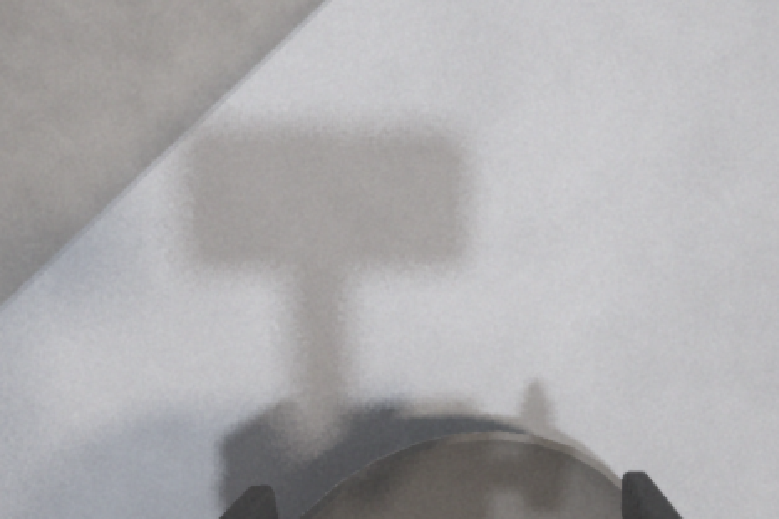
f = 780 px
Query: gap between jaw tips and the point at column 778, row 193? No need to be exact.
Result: The point at column 778, row 193 is 10 in away.
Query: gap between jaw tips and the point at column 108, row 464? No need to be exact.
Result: The point at column 108, row 464 is 7 in away.
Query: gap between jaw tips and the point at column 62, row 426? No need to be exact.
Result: The point at column 62, row 426 is 7 in away.
